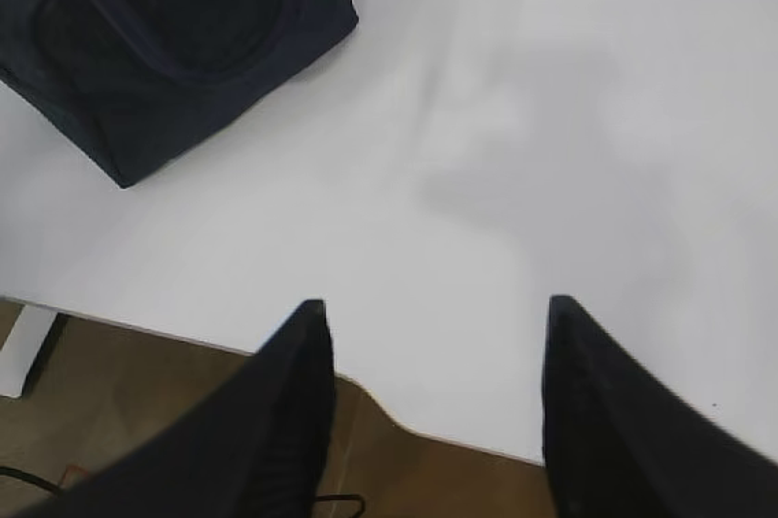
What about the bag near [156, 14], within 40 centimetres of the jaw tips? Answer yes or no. yes
